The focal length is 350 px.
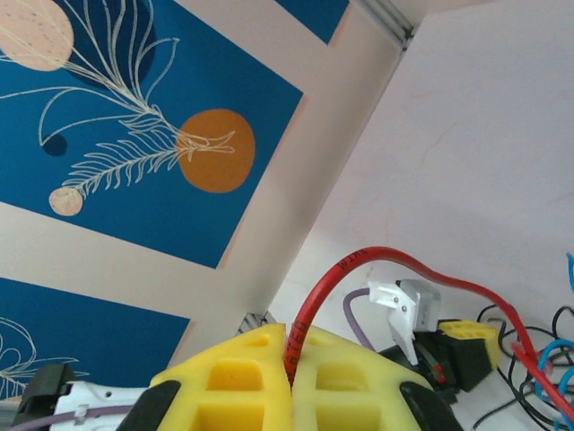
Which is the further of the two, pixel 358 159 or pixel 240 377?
pixel 358 159

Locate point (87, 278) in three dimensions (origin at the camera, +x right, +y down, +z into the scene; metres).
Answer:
(-0.361, 0.115, 0.639)

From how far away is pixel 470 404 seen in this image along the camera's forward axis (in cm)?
40.3

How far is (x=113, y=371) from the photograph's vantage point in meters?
0.716

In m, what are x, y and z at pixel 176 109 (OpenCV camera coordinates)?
(-0.193, -0.187, 0.623)

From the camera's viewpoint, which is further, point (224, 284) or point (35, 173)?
point (224, 284)

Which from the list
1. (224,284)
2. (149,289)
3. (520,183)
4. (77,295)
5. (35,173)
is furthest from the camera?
(224,284)

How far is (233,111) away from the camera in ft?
2.199

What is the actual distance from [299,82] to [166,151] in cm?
29.8

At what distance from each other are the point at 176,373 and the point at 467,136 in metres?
0.575

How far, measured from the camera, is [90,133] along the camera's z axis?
0.575m

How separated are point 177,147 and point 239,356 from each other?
61.9 centimetres

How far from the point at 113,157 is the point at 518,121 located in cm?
62.8

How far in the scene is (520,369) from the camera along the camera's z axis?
378mm

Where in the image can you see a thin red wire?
[395,255]

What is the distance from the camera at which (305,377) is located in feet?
0.221

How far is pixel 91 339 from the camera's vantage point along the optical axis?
675 mm

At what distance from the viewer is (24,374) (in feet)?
2.098
